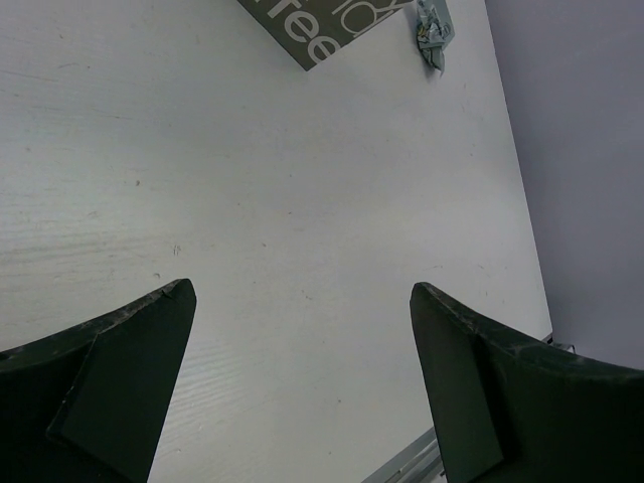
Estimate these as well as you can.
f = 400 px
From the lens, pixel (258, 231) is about 0.285 meters away.
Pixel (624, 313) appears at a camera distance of 0.653 meters.
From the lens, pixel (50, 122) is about 0.204 meters away.
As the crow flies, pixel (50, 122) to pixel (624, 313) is 0.815 meters.
